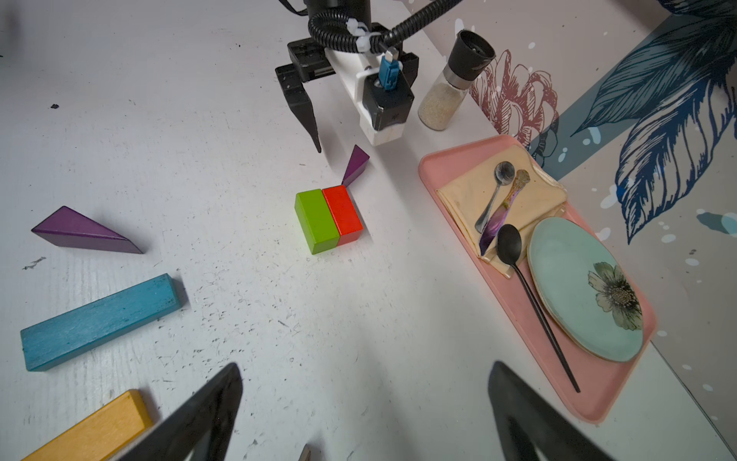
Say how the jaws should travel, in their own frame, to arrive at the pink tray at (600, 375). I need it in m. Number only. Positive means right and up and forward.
[0.303, -0.223, 0.161]
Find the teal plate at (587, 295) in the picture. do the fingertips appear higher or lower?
lower
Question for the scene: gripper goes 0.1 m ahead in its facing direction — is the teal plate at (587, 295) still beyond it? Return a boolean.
true
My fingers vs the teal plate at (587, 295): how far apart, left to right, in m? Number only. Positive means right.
0.328
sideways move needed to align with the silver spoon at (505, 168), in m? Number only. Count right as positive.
0.235
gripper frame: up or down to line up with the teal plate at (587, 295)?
down
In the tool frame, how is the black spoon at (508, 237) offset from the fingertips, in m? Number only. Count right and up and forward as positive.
[0.200, -0.089, 0.266]
